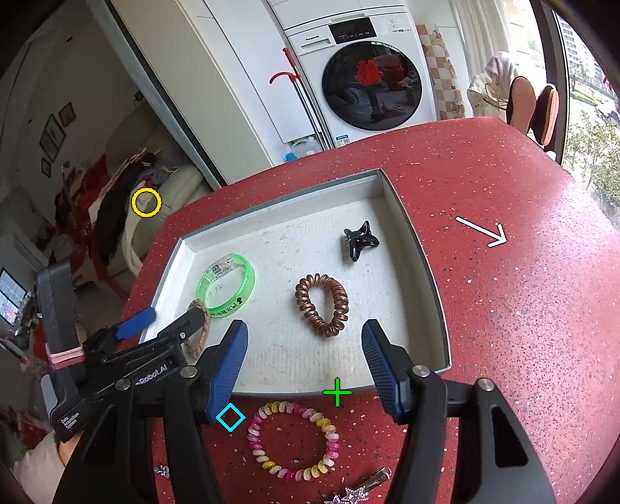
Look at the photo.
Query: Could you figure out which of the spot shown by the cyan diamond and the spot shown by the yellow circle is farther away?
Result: The spot shown by the yellow circle.
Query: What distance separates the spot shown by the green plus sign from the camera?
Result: About 12.3 centimeters.
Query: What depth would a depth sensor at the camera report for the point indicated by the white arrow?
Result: About 16.3 centimeters.
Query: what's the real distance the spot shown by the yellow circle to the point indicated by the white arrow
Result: About 120.3 centimeters.
